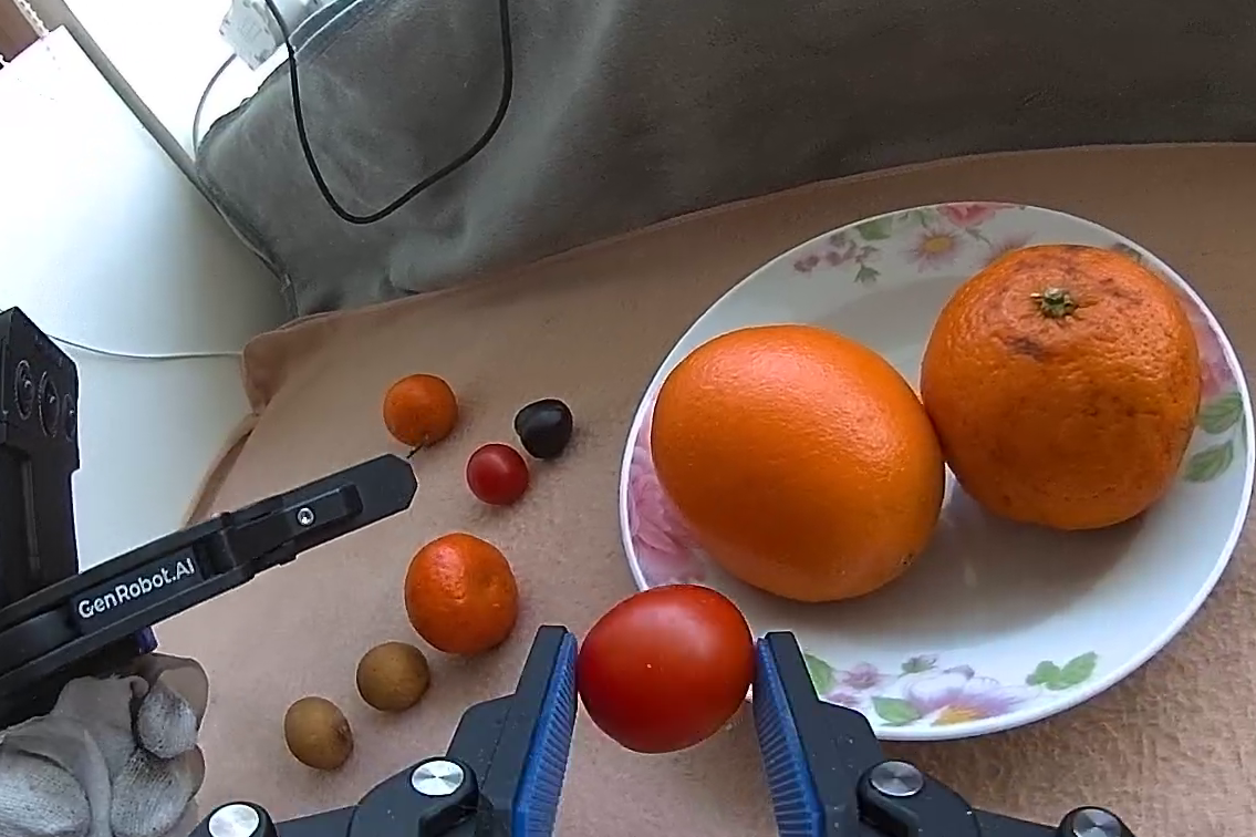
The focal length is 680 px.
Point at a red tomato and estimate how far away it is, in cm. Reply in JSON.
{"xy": [664, 667], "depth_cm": 11.1}
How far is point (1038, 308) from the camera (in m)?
0.129
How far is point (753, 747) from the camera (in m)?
0.166
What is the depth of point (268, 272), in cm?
49.3
